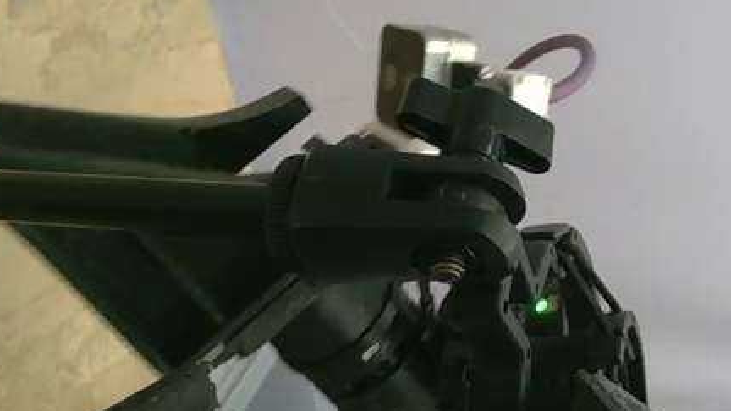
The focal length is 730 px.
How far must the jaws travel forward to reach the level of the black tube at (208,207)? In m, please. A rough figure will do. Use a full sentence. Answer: Along the gripper's pointing direction, the black tube at (208,207) lies ahead of the fingertips by 0.04 meters.
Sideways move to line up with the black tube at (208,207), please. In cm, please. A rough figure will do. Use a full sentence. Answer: To line the gripper up with the black tube at (208,207), it needs to move 4 centimeters to the left.
